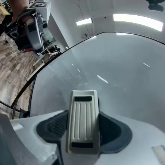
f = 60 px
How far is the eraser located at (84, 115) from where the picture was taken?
I'd say 83 mm.

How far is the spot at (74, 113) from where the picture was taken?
I'd say 85 mm.

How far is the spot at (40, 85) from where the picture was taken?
I'd say 278 mm.

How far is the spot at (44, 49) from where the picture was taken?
I'd say 3589 mm.

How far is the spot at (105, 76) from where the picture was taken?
I'd say 155 mm.

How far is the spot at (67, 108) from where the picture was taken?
I'd say 137 mm.

